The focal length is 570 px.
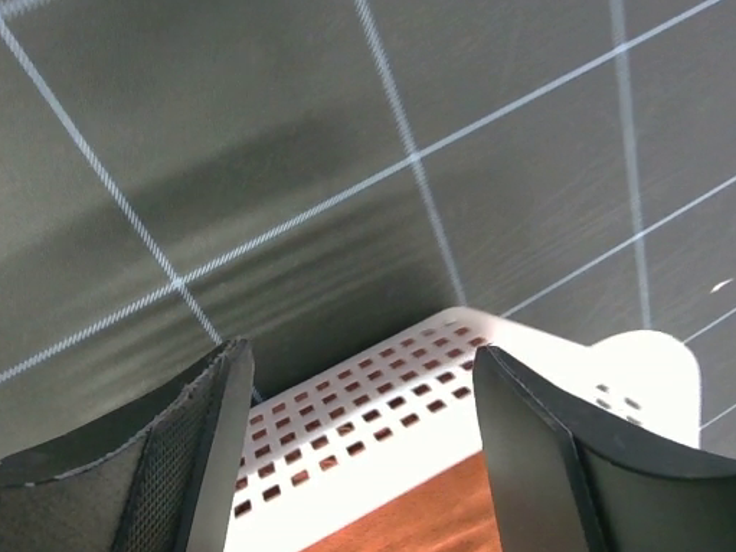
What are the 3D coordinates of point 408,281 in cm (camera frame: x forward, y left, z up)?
(26.3, -1.9, -0.3)

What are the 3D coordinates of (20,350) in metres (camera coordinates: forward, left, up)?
(0.211, 0.130, -0.028)

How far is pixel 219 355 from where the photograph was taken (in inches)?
5.15

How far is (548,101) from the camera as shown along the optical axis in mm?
249

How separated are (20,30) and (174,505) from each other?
0.509 ft

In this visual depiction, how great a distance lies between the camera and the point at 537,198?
270 mm

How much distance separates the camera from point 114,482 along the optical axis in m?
0.07

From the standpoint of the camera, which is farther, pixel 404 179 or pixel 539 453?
pixel 404 179

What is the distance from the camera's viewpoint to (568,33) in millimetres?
238

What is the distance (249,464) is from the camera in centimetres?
19.9

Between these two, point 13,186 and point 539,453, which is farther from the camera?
point 13,186

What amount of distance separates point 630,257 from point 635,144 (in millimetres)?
65

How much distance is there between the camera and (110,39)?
0.588 feet

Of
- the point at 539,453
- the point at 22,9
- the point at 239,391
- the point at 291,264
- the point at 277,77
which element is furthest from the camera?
the point at 291,264

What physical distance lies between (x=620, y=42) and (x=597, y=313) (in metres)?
0.15

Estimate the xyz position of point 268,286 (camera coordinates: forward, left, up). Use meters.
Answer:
(0.237, 0.042, -0.004)

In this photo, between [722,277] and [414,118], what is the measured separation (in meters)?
0.25

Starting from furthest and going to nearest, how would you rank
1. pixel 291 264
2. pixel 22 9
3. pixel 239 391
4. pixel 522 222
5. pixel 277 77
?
pixel 522 222 > pixel 291 264 > pixel 277 77 > pixel 22 9 > pixel 239 391

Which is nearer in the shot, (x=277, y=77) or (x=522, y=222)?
(x=277, y=77)

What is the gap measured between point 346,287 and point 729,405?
351 millimetres

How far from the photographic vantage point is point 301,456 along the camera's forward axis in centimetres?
19.2

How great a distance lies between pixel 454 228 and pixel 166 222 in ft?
0.41

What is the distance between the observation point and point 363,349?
0.27 m
